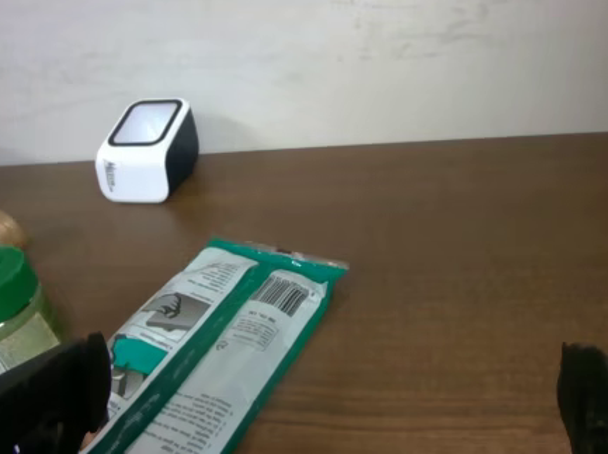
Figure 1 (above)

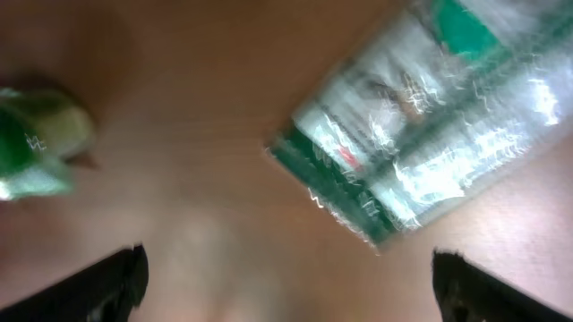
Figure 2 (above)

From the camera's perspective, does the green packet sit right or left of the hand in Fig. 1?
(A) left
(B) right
A
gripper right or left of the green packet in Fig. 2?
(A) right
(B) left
B
